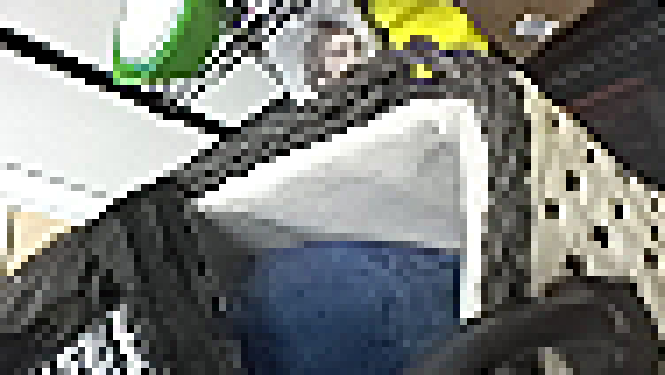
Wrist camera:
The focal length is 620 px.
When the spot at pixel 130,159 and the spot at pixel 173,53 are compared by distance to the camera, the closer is the spot at pixel 173,53.
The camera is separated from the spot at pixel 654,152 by 0.782 meters.
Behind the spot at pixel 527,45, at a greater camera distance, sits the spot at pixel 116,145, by 0.735 meters.
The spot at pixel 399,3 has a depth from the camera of 0.905 meters.
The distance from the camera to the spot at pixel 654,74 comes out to 0.811 meters.
